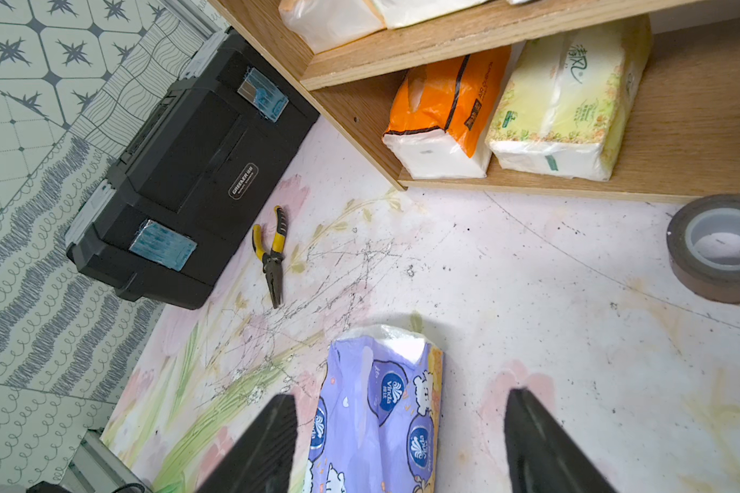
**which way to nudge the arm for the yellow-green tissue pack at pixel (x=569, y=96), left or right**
right

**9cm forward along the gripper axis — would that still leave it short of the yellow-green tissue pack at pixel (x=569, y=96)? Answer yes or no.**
yes

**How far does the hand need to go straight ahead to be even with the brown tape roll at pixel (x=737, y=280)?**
3.9in

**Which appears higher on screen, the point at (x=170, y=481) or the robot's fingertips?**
the robot's fingertips

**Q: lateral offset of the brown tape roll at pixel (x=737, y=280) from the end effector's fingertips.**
right 7.4in

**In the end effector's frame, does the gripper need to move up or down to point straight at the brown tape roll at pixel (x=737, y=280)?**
down

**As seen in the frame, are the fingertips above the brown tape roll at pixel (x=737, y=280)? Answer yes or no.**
no

